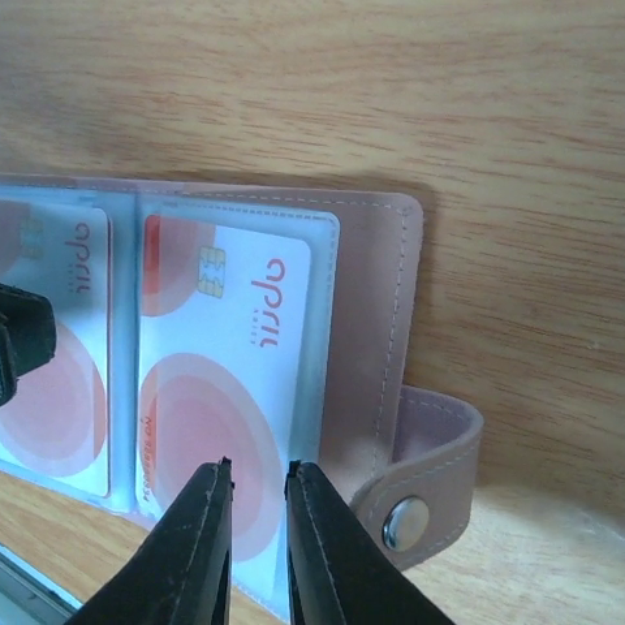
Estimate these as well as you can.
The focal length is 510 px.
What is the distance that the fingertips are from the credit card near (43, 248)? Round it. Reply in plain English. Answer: About 0.09 m from the credit card near (43, 248).
